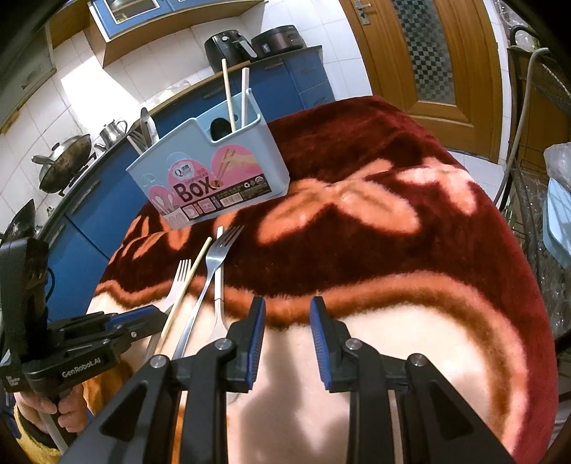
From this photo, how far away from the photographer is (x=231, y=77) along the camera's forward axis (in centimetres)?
71.9

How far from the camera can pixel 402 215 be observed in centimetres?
15.1

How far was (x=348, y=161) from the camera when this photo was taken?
24.3 centimetres

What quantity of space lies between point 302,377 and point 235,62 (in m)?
1.353

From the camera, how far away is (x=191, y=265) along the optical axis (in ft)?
0.685

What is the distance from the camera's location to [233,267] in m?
0.184

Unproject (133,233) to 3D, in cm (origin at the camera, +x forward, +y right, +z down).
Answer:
(37.7, -32.0, -3.0)

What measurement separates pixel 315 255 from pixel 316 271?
14mm

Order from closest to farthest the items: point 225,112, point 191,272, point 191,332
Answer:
point 191,332
point 191,272
point 225,112

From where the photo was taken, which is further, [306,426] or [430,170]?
[430,170]

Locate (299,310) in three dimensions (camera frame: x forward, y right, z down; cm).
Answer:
(13.6, 0.9, 4.0)

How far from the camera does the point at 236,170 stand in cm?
21.6

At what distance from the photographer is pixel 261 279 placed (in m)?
0.164

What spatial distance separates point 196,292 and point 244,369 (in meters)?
0.132

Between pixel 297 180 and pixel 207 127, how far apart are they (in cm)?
13.7

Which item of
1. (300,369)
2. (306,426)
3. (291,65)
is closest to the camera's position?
(306,426)

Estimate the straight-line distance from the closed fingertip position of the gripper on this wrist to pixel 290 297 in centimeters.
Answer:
1.7

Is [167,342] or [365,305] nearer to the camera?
[365,305]

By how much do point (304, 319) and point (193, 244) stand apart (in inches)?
6.48

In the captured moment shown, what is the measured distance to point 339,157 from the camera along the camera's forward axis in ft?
0.820

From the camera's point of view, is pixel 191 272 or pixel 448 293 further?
pixel 191 272

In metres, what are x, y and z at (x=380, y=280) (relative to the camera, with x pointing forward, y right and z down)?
(0.127, 0.059, 0.020)

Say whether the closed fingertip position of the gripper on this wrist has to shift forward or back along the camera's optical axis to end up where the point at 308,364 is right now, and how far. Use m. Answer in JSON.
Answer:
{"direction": "back", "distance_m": 0.018}

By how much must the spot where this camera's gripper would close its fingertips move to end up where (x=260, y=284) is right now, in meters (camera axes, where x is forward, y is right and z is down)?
(0.032, -0.020, -0.009)

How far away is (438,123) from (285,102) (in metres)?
0.933

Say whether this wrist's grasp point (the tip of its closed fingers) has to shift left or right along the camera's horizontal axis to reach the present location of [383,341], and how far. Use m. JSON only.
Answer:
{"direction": "right", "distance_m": 0.052}

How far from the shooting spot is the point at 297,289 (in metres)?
0.147
